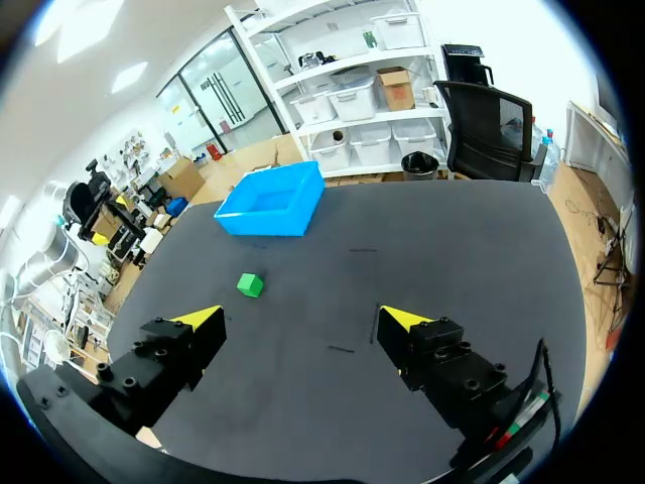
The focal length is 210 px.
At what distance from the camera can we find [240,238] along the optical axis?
1.612 feet

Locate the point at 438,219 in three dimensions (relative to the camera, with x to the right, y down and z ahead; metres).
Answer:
(0.218, -0.028, 0.315)

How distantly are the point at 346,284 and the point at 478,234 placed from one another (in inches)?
9.12

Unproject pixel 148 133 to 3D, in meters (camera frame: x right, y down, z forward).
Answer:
(-3.851, -2.429, 3.539)

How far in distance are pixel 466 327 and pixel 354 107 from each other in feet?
4.263

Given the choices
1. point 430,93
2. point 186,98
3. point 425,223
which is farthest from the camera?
point 186,98

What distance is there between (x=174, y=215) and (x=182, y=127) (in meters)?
2.283

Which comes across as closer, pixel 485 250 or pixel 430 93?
pixel 485 250

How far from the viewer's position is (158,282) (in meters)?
0.516

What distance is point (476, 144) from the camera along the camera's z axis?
693mm

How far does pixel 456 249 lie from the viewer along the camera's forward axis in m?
0.268

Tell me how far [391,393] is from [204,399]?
29.3 cm

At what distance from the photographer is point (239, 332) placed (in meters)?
0.318

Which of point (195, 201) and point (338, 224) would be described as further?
point (195, 201)

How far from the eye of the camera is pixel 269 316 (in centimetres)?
32.1

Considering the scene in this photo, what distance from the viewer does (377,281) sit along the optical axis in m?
0.292

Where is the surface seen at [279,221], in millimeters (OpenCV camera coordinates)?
(-58, -27, 397)

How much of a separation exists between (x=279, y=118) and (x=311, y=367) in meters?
3.654

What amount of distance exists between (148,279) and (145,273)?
65 millimetres

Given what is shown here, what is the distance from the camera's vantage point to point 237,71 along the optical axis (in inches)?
102.31

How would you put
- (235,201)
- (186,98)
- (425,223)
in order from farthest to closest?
1. (186,98)
2. (235,201)
3. (425,223)

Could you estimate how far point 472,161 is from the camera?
30.03 inches

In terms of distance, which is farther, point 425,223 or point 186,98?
point 186,98
